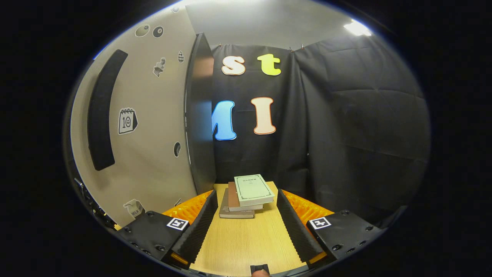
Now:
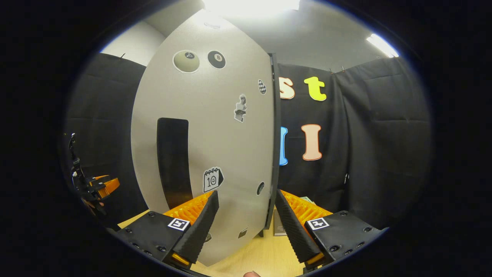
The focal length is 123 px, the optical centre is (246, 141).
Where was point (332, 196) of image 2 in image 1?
[295, 177]
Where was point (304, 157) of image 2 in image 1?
[255, 130]
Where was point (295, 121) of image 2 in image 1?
[243, 95]
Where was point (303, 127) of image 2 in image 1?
[252, 101]
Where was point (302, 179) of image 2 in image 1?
[256, 156]
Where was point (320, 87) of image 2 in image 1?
[275, 63]
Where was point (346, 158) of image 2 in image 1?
[305, 132]
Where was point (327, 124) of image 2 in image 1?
[282, 98]
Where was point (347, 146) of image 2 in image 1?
[305, 119]
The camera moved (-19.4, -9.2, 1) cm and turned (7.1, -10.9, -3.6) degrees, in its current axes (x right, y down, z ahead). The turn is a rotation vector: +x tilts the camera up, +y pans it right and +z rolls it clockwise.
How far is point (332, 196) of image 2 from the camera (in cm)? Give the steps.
In image 1: (295, 177)
Lens distortion: too large to triangulate
Estimated depth ≈ 73.9 cm
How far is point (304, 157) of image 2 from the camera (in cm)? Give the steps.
In image 1: (255, 130)
Lens distortion: too large to triangulate
Estimated depth ≈ 82.2 cm
